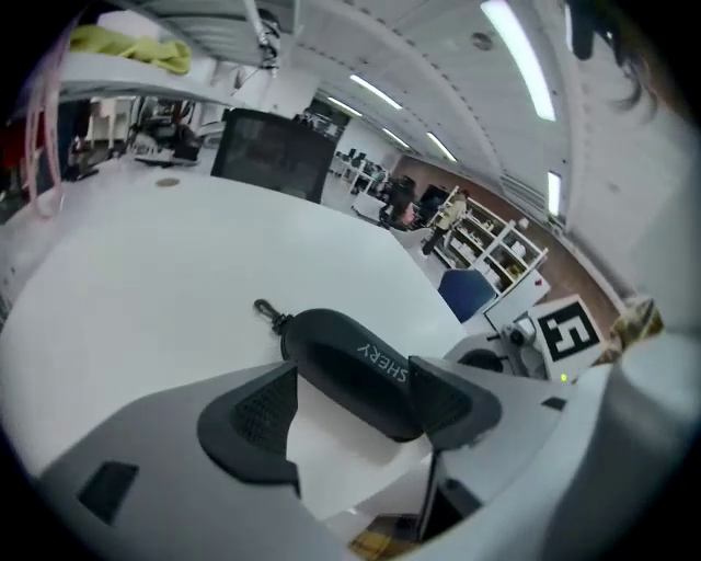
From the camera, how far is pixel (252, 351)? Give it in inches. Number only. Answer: 5.4
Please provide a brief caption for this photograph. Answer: Gripper at a black case on a white table
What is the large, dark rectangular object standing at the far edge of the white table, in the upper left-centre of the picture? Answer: A black monitor
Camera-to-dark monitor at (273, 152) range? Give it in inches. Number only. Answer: 21.7
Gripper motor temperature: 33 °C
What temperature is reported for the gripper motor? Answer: The reported gripper motor temperature is 33 °C.
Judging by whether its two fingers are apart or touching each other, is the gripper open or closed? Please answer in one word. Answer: Open
